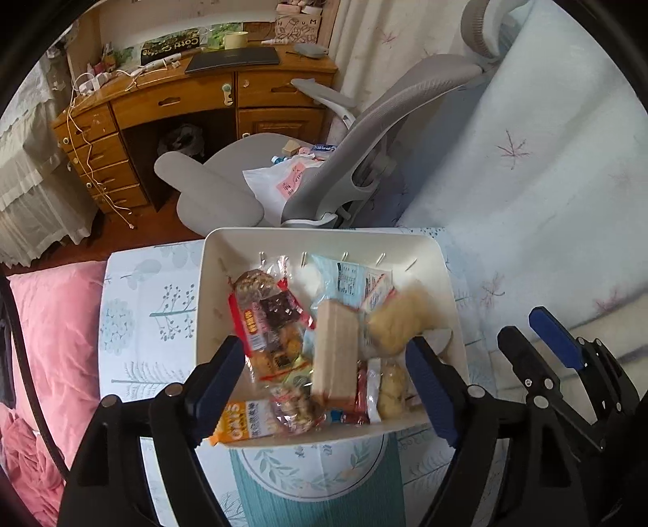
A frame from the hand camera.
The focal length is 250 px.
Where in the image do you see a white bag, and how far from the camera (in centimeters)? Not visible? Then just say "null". 284,182, 64.8 cm
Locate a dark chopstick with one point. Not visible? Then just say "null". null
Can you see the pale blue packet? yes
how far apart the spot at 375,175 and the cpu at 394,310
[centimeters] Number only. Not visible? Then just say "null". null
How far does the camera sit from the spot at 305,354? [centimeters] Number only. 27.2
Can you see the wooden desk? yes
